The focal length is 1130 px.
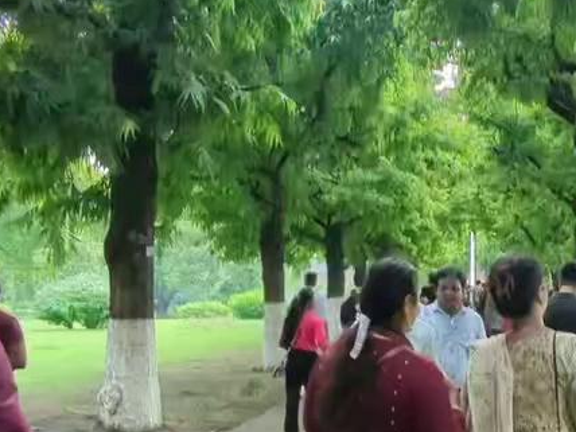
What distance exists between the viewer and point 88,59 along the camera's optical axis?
1217 centimetres

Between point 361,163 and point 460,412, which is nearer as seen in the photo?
point 460,412

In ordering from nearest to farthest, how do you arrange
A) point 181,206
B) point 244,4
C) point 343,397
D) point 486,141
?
point 343,397 < point 244,4 < point 181,206 < point 486,141

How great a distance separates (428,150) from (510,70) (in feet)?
25.5

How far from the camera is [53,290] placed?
7577cm

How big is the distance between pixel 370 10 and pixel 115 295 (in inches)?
257

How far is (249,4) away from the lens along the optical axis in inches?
478

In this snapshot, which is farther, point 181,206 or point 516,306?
point 181,206

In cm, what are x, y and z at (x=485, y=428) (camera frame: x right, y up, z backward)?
(59, -64, -335)

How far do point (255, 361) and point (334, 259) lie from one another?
5.10m

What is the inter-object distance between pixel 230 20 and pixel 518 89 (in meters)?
5.98

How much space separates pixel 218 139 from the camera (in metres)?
14.1

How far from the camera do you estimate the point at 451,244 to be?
3066cm

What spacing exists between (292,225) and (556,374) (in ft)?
73.3

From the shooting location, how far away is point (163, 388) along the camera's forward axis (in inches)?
864

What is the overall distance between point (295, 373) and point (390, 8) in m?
7.90

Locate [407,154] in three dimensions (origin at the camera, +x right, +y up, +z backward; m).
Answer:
(2.43, 1.26, -23.02)

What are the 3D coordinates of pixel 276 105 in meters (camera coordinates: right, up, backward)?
(-0.12, 1.43, -15.04)

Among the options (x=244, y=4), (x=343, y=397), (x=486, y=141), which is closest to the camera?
(x=343, y=397)

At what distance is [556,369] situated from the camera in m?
3.49

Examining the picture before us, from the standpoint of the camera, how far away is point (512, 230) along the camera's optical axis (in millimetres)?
28917

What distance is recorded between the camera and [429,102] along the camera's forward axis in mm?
23657

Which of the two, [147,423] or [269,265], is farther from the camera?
[269,265]
